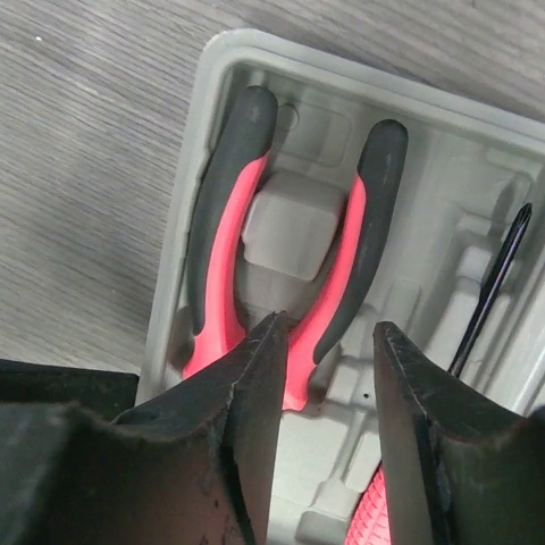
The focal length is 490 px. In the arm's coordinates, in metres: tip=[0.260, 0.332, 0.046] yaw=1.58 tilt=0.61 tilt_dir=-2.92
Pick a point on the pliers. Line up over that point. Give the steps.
Pliers: pixel (241, 153)
Spot straight below the gripper: (334, 317)
Offset right in the picture: about -0.027 m
Offset up in the picture: about 0.051 m
Picture right, in the arm's axes = (cos(yaw), sin(yaw)) = (cos(1.58), sin(1.58)) = (-0.009, 1.000)
Picture up, in the arm's axes = (-sin(yaw), cos(yaw)) = (-1.000, -0.009)
Move = offset right * picture right + offset up * picture up = -0.027 * (-0.009, 1.000) + 0.051 * (-1.000, -0.009) = (-0.051, -0.027) m
Target = tip + move = (0.260, 0.332) + (-0.051, -0.027) = (0.209, 0.305) m
Length of the move = sqrt((-0.051)^2 + (-0.027)^2) = 0.058 m
Lined up to begin with (within 0.02 m)? 0.058 >= 0.02, so no
